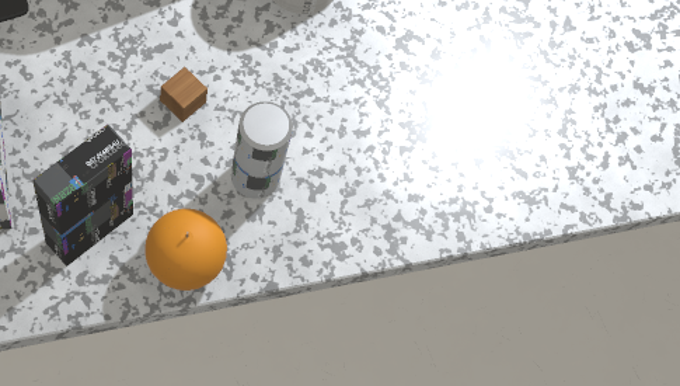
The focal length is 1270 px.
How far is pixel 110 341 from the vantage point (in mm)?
1989

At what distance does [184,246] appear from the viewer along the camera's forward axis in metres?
1.246

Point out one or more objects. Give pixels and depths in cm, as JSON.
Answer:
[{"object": "block", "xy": [182, 94], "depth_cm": 135.1}]

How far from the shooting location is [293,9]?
1.436 m

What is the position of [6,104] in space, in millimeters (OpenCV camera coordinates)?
(-359, -95, 1357)

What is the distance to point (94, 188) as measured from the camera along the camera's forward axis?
1.182m

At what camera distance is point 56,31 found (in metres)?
1.398

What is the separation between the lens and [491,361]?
2.068m

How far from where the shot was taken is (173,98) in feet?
4.427

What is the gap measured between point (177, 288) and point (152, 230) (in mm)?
63

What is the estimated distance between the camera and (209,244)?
1.255m

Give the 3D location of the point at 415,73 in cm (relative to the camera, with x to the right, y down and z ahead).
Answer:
(8.5, -13.4, 144.2)
